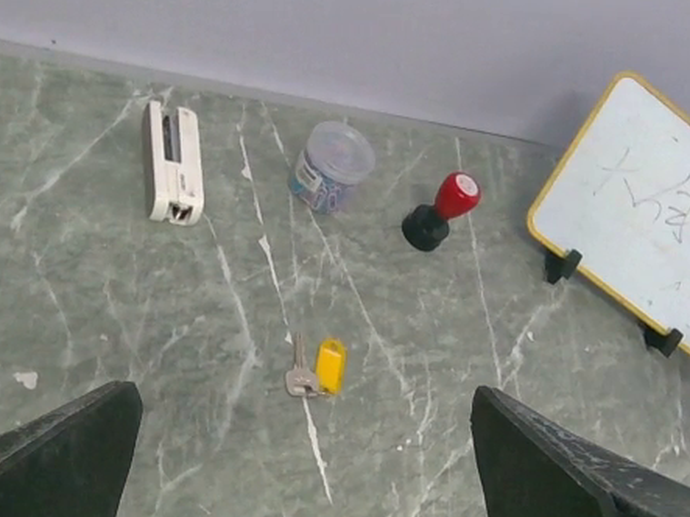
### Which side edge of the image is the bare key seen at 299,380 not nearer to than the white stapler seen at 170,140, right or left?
left

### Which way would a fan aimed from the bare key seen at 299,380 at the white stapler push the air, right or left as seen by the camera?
left

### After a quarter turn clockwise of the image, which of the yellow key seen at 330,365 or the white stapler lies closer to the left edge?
the yellow key

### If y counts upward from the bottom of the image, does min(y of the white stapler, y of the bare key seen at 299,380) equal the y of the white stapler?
no

